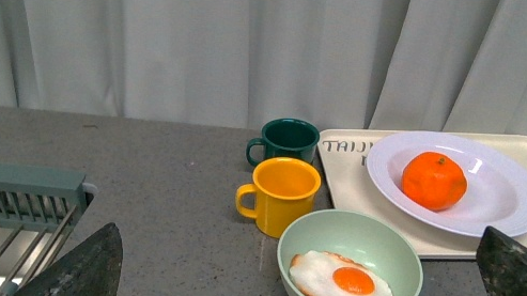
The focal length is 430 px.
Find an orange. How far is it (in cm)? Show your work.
Position in the image: (434, 181)
Endpoints: (407, 163), (460, 198)
Size in pixels = sqrt((460 - 407)**2 + (198 - 163)**2) = 64 px
Physical size ~ 7.6 cm
Depth = focal length * physical size / size in pixels = 430 * 7.6 / 64 = 51.1 cm
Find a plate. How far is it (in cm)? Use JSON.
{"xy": [504, 199], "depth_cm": 57.5}
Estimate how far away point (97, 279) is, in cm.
8.5
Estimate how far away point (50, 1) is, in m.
0.609
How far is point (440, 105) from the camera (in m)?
0.676
